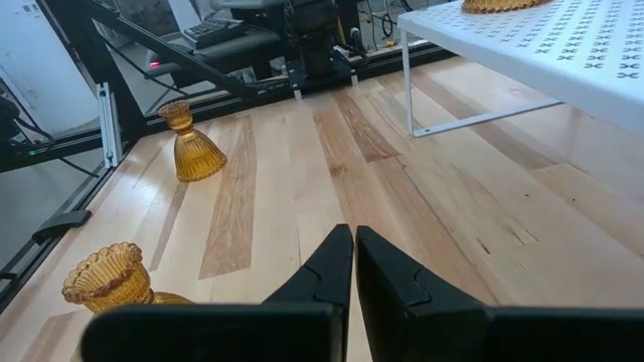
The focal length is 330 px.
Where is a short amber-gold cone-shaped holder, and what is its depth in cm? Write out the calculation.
Position in the image: (199, 157)
Opposite edges: (182, 100), (204, 177)
Size in the image = sqrt((204 - 182)^2 + (177 - 100)^2) = 80 px
Actual size ≈ 10.0 cm
Distance from the camera = focal length * actual size / size in the image = 330 * 10.0 / 80 = 41.2 cm
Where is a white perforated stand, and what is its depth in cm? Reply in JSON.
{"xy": [565, 45], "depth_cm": 16.6}
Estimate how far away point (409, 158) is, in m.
0.36
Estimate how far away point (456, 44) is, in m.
0.22
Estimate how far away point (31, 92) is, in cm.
291.4
